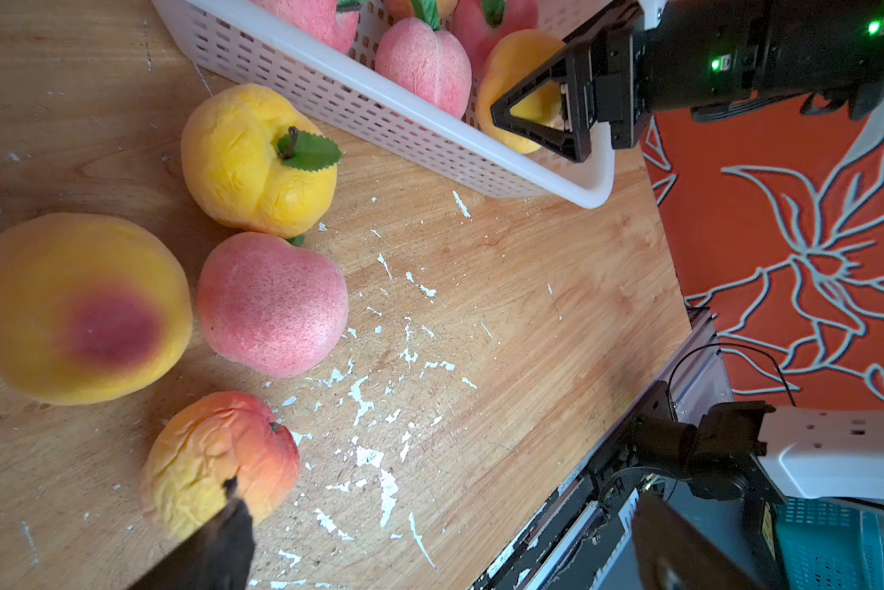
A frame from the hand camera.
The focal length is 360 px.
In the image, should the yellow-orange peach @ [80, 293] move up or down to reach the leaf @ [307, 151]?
Up.
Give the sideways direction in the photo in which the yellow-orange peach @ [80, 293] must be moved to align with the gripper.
Right.
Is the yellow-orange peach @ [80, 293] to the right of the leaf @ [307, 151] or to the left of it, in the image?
Left.
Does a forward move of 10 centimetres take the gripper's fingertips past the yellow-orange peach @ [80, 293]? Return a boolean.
True
